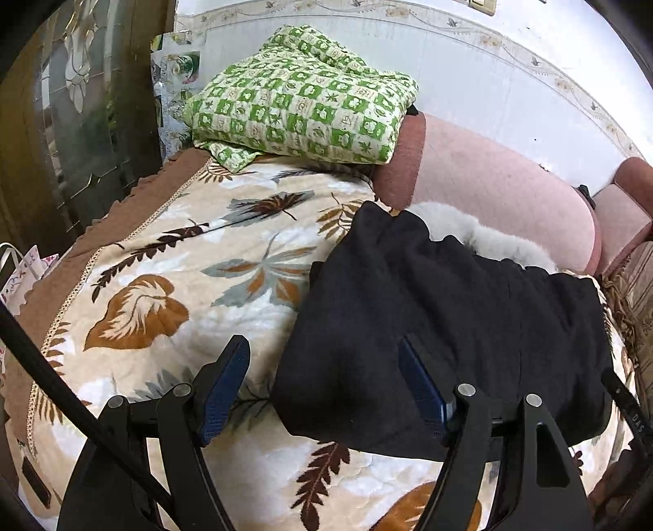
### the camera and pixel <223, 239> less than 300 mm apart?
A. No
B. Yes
A

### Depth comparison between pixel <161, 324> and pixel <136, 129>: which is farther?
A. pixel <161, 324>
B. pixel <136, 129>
B

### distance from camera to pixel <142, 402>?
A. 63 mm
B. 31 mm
A

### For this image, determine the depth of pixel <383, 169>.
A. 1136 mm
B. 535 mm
B

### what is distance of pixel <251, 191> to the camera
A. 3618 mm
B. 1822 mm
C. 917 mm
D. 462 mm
D

